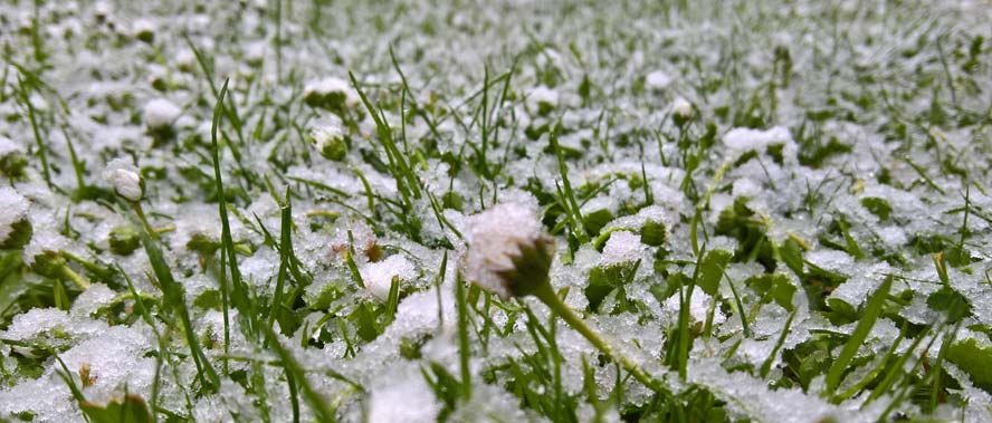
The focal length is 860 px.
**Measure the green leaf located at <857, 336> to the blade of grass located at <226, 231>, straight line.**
10.2 centimetres

